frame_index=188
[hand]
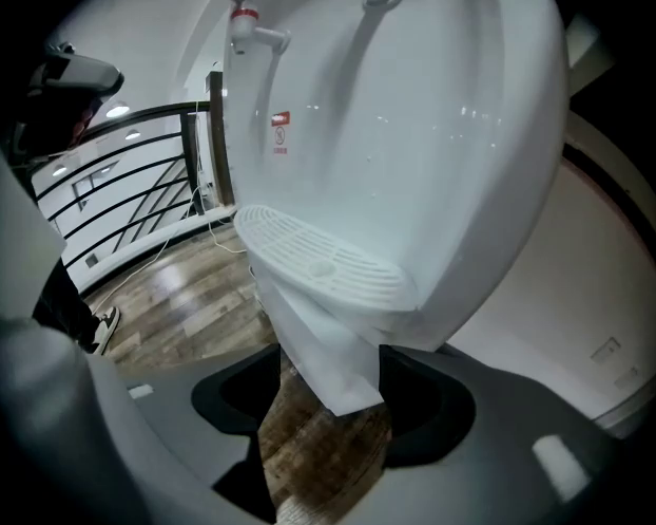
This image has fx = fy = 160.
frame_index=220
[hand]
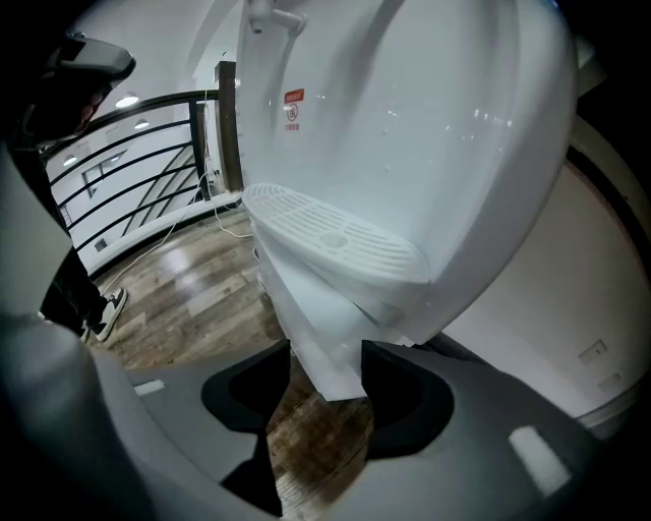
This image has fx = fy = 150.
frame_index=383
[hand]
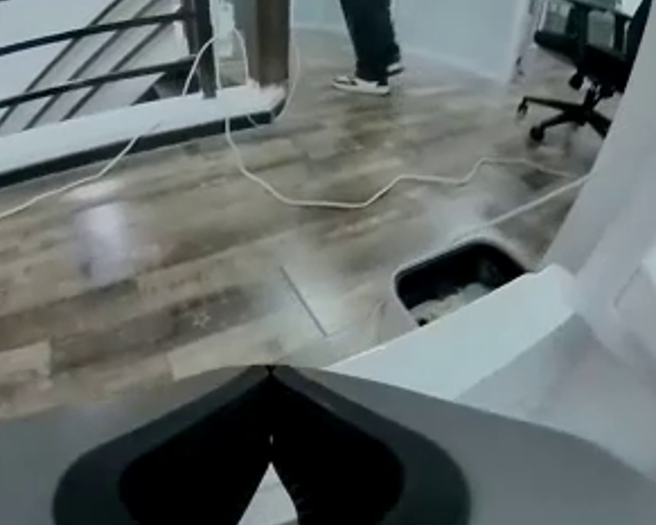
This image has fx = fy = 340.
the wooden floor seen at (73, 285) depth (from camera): 0.65 m
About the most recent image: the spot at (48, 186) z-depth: 0.89 m
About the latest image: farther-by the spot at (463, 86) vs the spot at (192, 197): 1.01 m
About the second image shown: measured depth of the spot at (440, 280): 0.07 m
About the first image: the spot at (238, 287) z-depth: 0.69 m
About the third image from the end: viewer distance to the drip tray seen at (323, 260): 0.12 m
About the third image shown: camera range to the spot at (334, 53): 2.33 m
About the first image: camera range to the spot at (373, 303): 0.09 m
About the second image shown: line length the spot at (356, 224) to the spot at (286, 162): 0.12 m
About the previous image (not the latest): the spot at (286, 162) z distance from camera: 0.16 m
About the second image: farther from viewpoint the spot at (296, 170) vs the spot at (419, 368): the spot at (296, 170)
